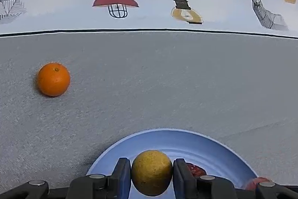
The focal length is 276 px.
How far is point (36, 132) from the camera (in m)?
0.27
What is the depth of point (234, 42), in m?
0.50
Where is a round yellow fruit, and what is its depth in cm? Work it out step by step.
Location: (152, 172)
Opposite edges: (152, 149), (152, 196)
Size in the image = 196 - 149 = 47 px
Real size ≈ 2.6 cm
Distance from the camera = focal length · real size / size in the image = 276 · 2.6 / 47 = 15.3 cm
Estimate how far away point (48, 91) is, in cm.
29.2
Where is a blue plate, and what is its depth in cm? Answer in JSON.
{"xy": [220, 149], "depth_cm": 29.2}
